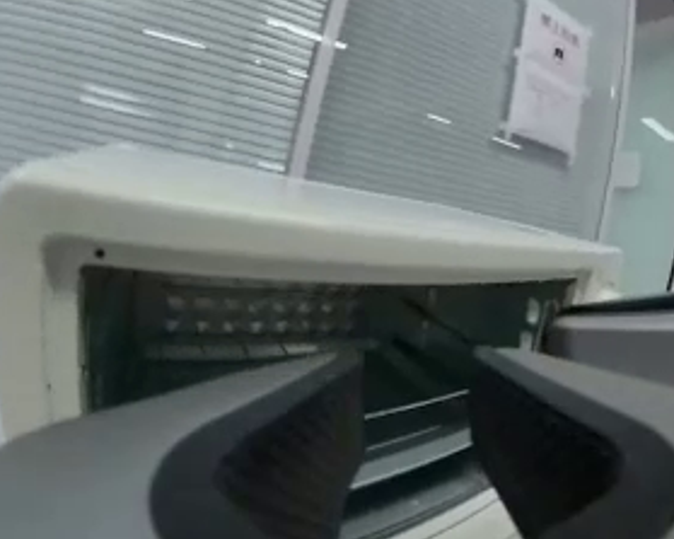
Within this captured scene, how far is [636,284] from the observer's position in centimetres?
163.0

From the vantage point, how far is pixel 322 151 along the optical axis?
2.396ft

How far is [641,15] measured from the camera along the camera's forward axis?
101.8 cm

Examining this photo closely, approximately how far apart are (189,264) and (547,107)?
3.548ft

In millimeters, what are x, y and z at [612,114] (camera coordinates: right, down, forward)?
(965, -508, 967)

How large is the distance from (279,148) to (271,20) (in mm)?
260

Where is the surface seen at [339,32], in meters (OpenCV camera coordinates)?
(-0.011, -0.488, 0.657)

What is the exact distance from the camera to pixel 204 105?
2.093 feet

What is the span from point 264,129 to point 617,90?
122.1 centimetres

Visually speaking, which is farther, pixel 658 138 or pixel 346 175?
pixel 658 138

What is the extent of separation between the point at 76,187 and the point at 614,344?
19.9 centimetres

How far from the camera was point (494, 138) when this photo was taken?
850 mm

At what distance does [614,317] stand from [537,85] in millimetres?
977

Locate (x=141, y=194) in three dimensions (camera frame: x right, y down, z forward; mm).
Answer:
(-62, -21, 111)

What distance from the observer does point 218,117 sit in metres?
0.652

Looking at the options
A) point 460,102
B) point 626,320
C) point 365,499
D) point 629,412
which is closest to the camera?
point 629,412

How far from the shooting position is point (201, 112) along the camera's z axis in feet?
2.103

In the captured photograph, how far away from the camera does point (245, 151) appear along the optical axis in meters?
0.686

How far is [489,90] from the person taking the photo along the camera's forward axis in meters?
0.801

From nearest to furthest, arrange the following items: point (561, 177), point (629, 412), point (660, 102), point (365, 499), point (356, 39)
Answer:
point (629, 412), point (365, 499), point (356, 39), point (561, 177), point (660, 102)

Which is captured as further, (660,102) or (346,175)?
(660,102)

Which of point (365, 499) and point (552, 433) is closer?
point (552, 433)

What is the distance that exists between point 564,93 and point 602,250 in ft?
2.969
